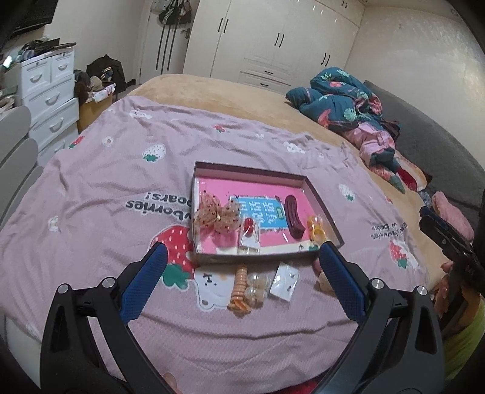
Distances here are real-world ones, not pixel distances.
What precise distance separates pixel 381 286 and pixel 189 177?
15.34 inches

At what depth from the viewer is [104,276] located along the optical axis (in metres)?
0.200

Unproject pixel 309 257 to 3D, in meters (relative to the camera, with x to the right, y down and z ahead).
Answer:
(0.132, 0.124, 0.332)

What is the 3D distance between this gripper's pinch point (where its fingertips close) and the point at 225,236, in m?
0.205

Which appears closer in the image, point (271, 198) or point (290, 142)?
point (271, 198)

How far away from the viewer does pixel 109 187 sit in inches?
12.29

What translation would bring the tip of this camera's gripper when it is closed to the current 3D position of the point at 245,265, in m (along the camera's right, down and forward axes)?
(0.006, 0.080, 0.152)

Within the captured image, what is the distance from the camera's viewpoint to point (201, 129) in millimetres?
571

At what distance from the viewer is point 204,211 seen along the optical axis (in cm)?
31.6

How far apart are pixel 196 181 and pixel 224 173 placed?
0.071 meters

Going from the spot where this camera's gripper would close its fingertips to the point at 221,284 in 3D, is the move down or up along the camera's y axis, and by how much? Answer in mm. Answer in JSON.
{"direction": "down", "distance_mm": 105}

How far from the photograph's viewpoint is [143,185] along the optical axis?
1.137 ft

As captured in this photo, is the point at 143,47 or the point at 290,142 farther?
the point at 143,47

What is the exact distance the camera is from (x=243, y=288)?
0.250 meters

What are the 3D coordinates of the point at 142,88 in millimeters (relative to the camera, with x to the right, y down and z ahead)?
(-582, -611, 851)

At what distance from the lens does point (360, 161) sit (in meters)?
0.908

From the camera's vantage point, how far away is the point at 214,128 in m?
0.620

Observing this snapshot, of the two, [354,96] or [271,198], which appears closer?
[271,198]

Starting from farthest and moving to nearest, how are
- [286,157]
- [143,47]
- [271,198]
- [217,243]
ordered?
[143,47] → [286,157] → [271,198] → [217,243]

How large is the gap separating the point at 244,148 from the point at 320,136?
0.632m

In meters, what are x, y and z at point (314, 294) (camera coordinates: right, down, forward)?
(0.131, 0.181, 0.281)

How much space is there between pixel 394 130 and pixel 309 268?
5.975 feet

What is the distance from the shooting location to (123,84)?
150.5 centimetres

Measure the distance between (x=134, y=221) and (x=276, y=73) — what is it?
2.791 metres

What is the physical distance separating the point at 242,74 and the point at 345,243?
103.03 inches

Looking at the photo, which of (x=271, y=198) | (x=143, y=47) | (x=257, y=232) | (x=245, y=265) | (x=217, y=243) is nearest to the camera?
(x=245, y=265)

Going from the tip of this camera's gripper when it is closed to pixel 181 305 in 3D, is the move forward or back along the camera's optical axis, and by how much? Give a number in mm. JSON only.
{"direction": "forward", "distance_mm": 86}
